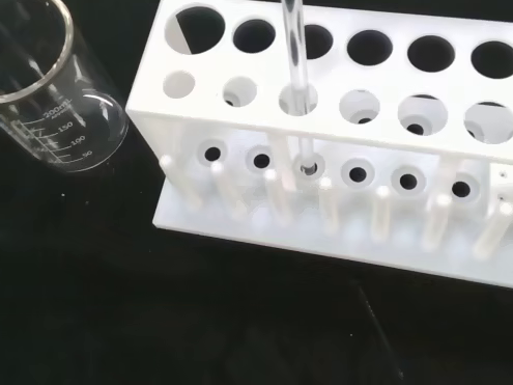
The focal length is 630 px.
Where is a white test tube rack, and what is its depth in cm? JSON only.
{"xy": [457, 156], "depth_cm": 27.4}
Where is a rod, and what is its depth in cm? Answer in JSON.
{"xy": [293, 32], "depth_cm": 26.6}
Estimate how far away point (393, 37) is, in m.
0.300
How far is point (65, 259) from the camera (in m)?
0.366
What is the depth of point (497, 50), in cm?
38.6
